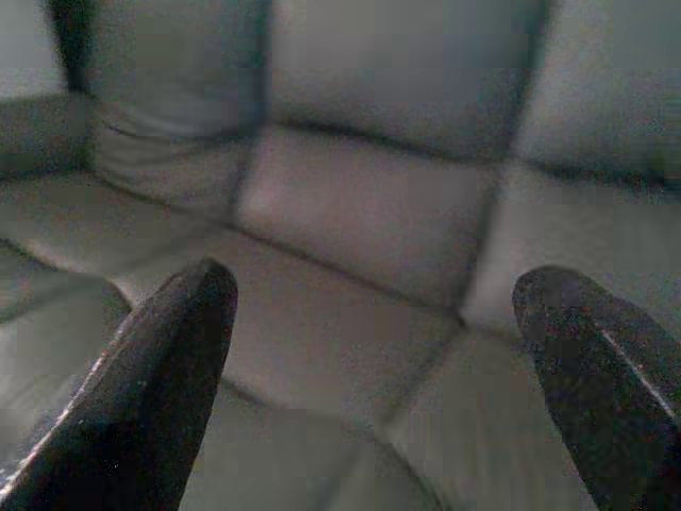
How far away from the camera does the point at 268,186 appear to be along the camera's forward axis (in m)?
0.901

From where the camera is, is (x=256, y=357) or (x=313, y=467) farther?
(x=256, y=357)

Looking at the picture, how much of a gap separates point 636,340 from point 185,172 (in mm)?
1002

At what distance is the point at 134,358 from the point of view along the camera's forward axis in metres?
0.063

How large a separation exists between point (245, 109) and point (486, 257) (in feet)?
1.932

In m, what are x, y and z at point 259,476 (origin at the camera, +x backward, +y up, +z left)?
(-0.456, -0.241, 0.088)

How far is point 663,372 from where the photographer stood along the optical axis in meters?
0.061

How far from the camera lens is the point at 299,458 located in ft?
1.566

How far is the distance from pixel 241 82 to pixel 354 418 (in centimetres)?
71.3

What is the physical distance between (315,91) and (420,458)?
0.655 m

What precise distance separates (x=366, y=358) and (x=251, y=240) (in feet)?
1.286

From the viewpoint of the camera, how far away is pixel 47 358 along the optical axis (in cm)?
58.3

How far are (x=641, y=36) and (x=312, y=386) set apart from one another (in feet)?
2.062

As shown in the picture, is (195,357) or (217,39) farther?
(217,39)

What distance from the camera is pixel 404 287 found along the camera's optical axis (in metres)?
0.787

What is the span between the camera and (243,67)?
0.894m

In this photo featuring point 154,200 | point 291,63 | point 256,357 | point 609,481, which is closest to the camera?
point 609,481

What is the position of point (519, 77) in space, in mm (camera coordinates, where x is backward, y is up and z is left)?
(-657, 265, -273)

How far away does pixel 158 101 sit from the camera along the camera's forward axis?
3.167ft

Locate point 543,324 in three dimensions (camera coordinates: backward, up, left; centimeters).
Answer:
(-8.8, -1.5, -4.1)

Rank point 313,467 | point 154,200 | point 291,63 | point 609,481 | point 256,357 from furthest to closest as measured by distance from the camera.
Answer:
point 154,200 → point 291,63 → point 256,357 → point 313,467 → point 609,481

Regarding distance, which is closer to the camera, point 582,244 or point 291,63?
point 582,244

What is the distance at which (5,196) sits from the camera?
976 millimetres
